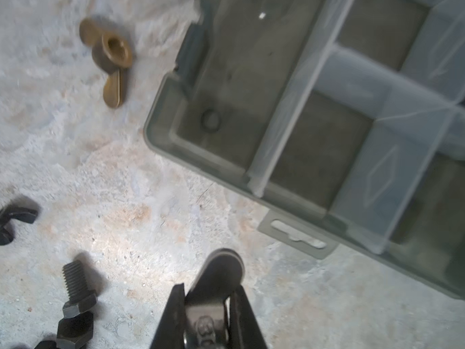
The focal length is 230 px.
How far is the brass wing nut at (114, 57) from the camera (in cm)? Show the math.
True span: about 2.5 cm
Edge pixels: (96, 64), (131, 51)
Span in pixels = sqrt((131 - 96)^2 + (64 - 51)^2) = 37 px
Depth = focal length * true span / span in pixels = 230 * 2.5 / 37 = 15.5 cm
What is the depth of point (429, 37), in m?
0.147
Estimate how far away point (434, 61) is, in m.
0.146
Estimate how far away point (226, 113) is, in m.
0.163
